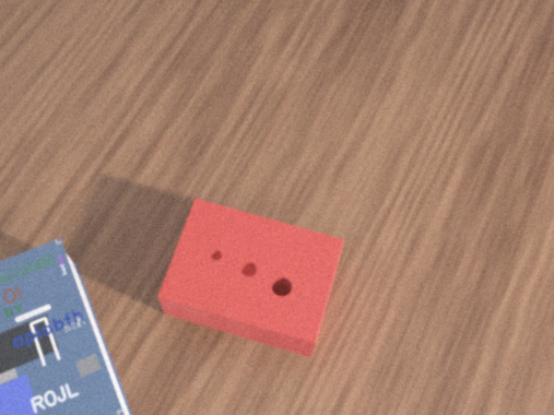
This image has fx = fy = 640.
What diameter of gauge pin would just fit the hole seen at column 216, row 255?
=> 6 millimeters.
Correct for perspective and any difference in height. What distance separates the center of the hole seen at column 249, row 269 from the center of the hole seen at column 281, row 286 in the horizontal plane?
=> 19 millimeters.
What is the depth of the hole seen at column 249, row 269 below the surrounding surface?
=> 4 millimeters.
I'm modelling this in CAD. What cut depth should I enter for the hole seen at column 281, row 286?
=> 14 millimeters.
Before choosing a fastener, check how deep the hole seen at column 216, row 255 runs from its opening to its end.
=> 3 millimeters.
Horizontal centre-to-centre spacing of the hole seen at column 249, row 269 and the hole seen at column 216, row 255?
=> 19 millimeters.
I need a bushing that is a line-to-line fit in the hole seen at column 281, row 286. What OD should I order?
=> 11 millimeters.
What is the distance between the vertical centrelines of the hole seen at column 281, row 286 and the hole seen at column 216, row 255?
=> 38 millimeters.
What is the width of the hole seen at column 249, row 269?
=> 8 millimeters.
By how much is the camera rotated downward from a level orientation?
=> 63 degrees.
